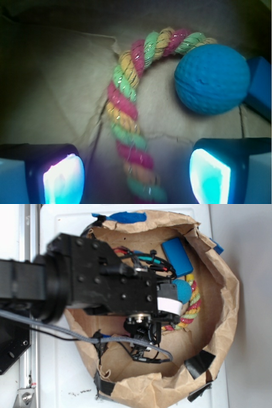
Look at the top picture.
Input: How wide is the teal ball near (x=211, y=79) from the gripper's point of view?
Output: I'd put it at 3.9 centimeters.
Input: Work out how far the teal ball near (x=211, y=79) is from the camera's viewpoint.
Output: The teal ball near (x=211, y=79) sits about 6.6 centimeters away.
